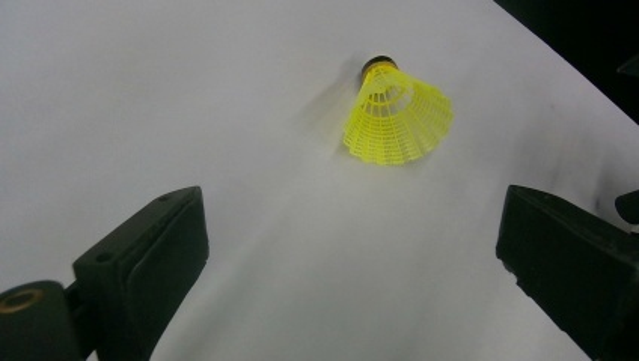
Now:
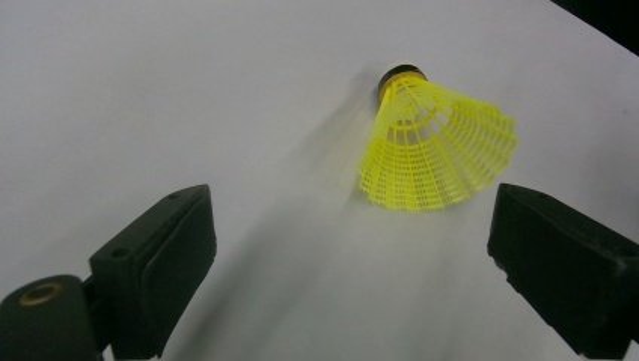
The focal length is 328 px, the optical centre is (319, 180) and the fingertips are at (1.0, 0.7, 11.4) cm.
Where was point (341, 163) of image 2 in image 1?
[330, 126]
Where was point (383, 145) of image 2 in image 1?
[362, 115]
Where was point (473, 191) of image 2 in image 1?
[425, 152]
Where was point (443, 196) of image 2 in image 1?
[404, 155]
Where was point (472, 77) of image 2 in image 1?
[435, 70]
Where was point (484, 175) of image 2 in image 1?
[433, 140]
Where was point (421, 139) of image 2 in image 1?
[391, 113]
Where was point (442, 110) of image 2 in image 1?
[407, 92]
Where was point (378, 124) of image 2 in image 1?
[360, 99]
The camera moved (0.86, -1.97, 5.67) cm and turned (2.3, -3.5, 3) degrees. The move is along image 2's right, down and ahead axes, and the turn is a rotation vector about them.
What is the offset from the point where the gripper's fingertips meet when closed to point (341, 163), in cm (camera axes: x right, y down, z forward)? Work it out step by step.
Match in image 1: (330, 126)
Lens distortion: small
Corrected for the turn = (330, 126) rotated by (-2.3, 3.5, -3) degrees = (347, 138)
Shift in y = 138 - 163 = -25 px
Pixels from centre = 138 - 180 = -42 px
Depth = (focal length * move down - pixels from centre * move ahead) / shift = (328 * (-1.97) - (-42) * 5.67) / (-25) = (-646.16 - (-238.14)) / (-25) = -408.02 / (-25) = 16.3 cm
Right of the camera = (x - centre x) * depth / focal length = (341 - 319) * 16.3 / 328 = 1.1 cm
Down from the camera = (y - centre y) * depth / focal length = (163 - 180) * 16.3 / 328 = -0.8 cm
Offset = (right, down, depth) - fingertips = (1.1, -0.8, 16.3) - (1.0, 0.7, 11.4) = (0.1, -1.5, 4.9) cm
Is that point where the fingertips would close? no
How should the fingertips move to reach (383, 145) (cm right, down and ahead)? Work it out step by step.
Match in image 1: (362, 115)
Lens distortion: small
Corrected for the turn = (362, 115) rotated by (-2.3, 3.5, -3) degrees = (379, 125)
Shift in y = 125 - 145 = -20 px
Pixels from centre = 125 - 180 = -55 px
Depth = (focal length * move down - pixels from centre * move ahead) / shift = (328 * (-1.97) - (-55) * 5.67) / (-20) = (-646.16 - (-311.85)) / (-20) = -334.31 / (-20) = 16.7 cm
Right of the camera = (x - centre x) * depth / focal length = (383 - 319) * 16.7 / 328 = 3.3 cm
Down from the camera = (y - centre y) * depth / focal length = (145 - 180) * 16.7 / 328 = -1.8 cm
Offset = (right, down, depth) - fingertips = (3.3, -1.8, 16.7) - (1.0, 0.7, 11.4) = (2.3, -2.5, 5.3) cm
Is that point where the fingertips would close? no
